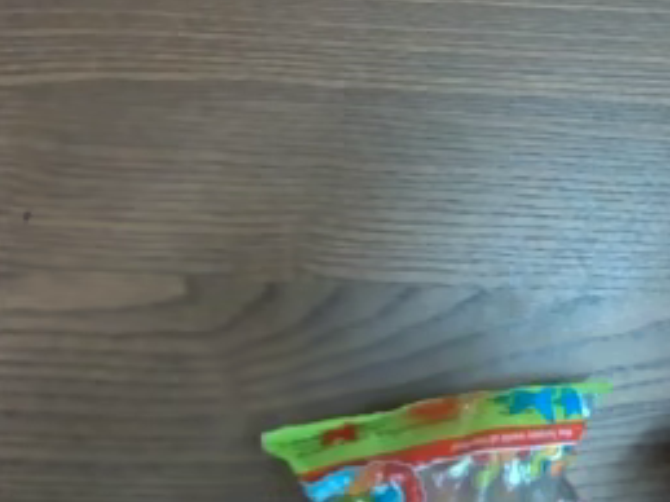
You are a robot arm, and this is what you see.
I'm trying to figure out if the point at [65, 363] or the point at [575, 402] is closer to the camera. Which?
Answer: point at [575, 402]
I'm trying to figure out if the point at [391, 86] or the point at [438, 436] is closer to the camera. Which?
Answer: point at [438, 436]
Guess how far the point at [283, 459] is from the lens. Answer in centimetres. Leave out the unit.
Answer: 38.2
How far away from the viewer does the point at [213, 335] sit, in centimetres? Leave out the unit.
Answer: 39.3
